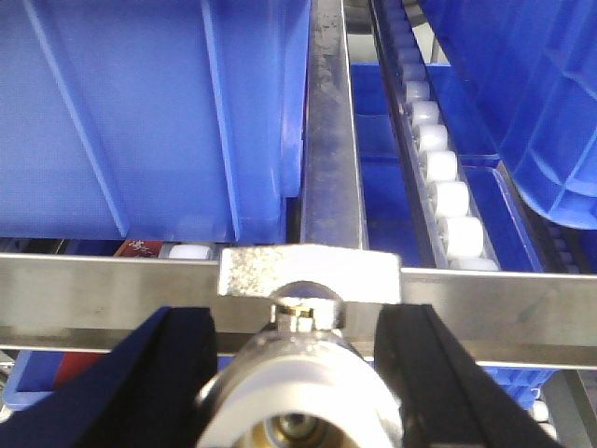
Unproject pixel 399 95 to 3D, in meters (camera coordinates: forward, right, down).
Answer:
(0.406, 0.099, -0.095)

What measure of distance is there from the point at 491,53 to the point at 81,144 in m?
0.331

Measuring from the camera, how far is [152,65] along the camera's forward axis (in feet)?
0.652

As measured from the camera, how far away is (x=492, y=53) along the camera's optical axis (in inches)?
15.12

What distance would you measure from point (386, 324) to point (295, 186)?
18.0 cm

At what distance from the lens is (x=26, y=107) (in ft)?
0.714

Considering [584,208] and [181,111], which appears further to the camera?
[584,208]

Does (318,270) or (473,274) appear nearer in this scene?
(318,270)

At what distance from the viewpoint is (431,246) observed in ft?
0.946

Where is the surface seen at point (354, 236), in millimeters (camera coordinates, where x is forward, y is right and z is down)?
(266, 39, 20)

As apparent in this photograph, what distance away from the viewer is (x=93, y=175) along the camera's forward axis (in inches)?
9.62

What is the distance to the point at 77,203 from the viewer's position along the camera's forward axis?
0.260 meters

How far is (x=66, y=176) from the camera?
247 mm

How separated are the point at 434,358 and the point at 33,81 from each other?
205 millimetres

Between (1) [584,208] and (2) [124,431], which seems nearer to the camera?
(2) [124,431]

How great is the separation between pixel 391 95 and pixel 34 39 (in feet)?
1.023

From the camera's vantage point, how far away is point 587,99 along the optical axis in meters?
0.253

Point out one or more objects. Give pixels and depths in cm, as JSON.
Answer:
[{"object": "steel shelf rail", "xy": [113, 300], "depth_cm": 26.6}]
